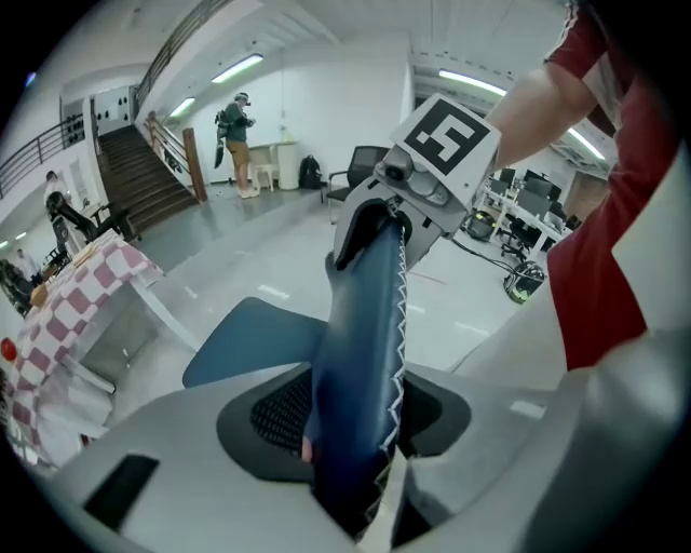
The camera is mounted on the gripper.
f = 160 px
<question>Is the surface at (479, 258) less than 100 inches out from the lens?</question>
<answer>Yes.</answer>
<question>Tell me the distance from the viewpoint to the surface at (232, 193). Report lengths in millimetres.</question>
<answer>Approx. 2290 millimetres.</answer>
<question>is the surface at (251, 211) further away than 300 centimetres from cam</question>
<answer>No.</answer>
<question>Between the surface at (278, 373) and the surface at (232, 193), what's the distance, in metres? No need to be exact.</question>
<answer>Approx. 3.29 metres.</answer>
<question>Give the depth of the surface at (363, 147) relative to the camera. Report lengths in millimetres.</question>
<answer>Approx. 1627 millimetres.</answer>
